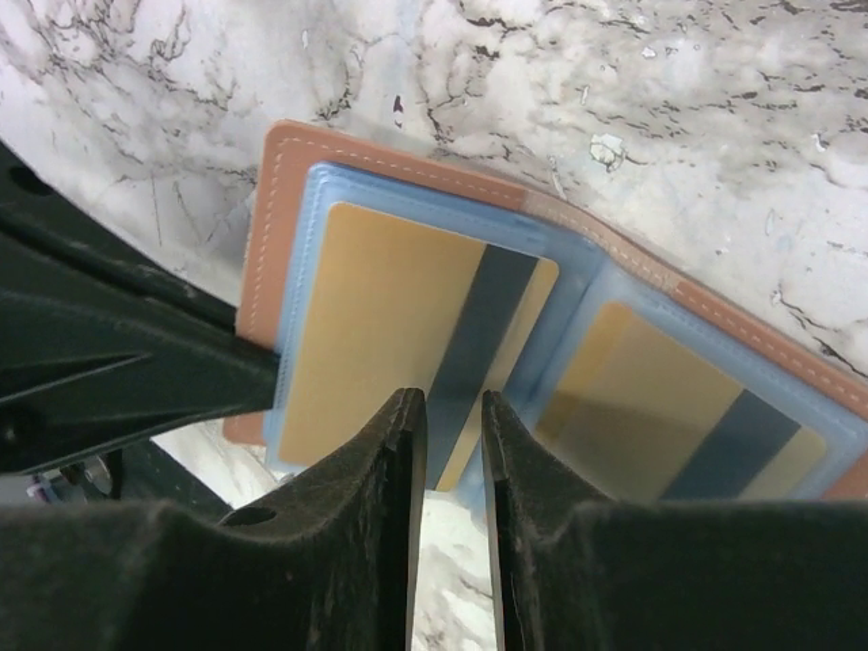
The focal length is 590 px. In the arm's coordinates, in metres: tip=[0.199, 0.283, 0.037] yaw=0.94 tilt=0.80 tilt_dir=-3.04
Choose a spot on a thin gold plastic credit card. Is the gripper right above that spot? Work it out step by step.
Thin gold plastic credit card: at (370, 327)
Going straight down, the gripper lands at: (467, 394)
Gap right in the picture ~ -0.018 m
Gap up in the picture ~ 0.020 m
Picture right, in the arm's axes = (cos(yaw), sin(yaw)) = (cos(0.94), sin(0.94)) = (0.590, 0.808)
Picture up, in the arm's axes = (-sin(yaw), cos(yaw)) = (-0.808, 0.590)
Move = gap right * picture right + gap up * picture up = -0.018 * (0.590, 0.808) + 0.020 * (-0.808, 0.590) = (-0.027, -0.003) m
Goal = tip + move = (0.199, 0.283) + (-0.027, -0.003) = (0.172, 0.280) m
Length of the move = sqrt((-0.027)**2 + (-0.003)**2) = 0.027 m
Lined up (within 0.02 m)? 0.027 >= 0.02, so no
